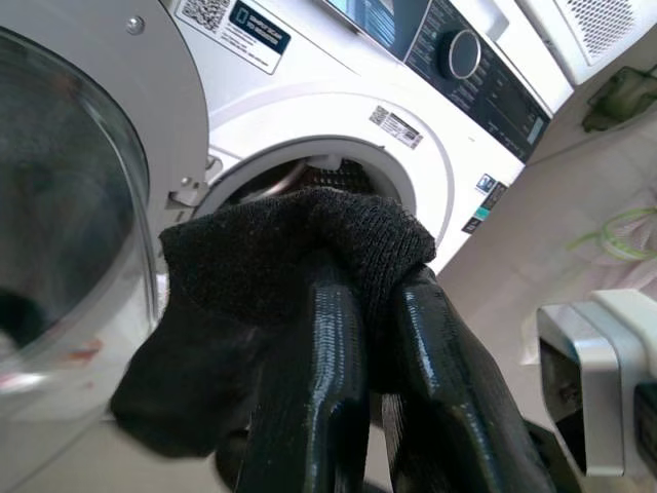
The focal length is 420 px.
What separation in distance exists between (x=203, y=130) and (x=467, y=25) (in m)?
0.33

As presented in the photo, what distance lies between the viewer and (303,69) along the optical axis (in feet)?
1.33

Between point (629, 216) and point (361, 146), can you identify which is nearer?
point (361, 146)

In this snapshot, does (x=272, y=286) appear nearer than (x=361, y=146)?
Yes

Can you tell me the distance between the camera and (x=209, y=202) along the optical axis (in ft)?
1.49

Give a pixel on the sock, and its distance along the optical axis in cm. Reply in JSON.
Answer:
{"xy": [299, 247], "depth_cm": 10.2}

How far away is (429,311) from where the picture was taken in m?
0.07

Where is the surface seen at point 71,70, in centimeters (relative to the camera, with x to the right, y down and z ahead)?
(-15.0, -10.0, 23.9)

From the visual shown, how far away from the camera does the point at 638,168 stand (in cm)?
65.6

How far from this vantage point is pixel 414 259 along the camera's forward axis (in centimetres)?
8.1

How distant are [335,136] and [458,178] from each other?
0.738 ft

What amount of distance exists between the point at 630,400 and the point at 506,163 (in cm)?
59.2

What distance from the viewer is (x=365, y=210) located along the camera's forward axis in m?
0.09

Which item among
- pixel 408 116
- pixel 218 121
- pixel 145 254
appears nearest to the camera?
pixel 145 254

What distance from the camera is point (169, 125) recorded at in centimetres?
32.1

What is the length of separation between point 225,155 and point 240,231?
1.132ft

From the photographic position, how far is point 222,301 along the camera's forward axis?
0.12 m

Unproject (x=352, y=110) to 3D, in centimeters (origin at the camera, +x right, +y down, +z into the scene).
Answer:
(2.2, -14.8, 46.3)
